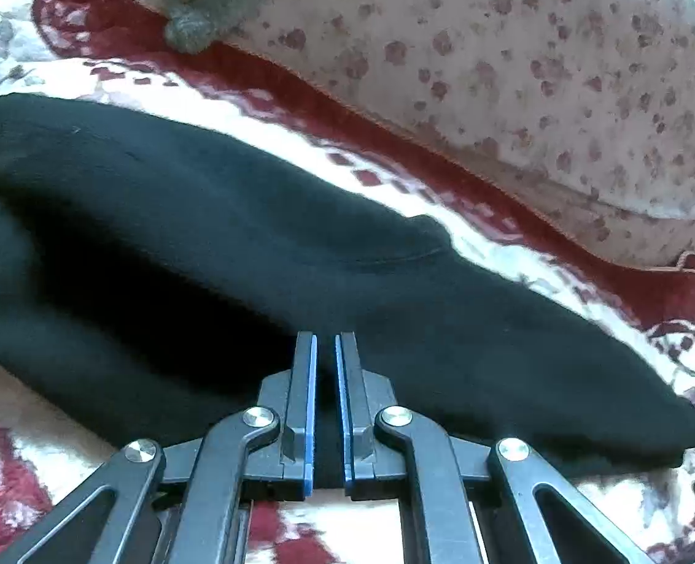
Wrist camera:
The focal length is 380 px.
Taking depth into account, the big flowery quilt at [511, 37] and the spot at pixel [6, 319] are 544 mm apart.
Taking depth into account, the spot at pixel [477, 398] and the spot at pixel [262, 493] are 132 mm apart.
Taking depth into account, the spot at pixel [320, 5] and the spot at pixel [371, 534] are 475 mm apart.
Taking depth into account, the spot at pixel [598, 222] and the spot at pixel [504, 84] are 246 mm apart.
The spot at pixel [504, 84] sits 390 mm from the camera.
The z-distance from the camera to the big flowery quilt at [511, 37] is 374 mm.
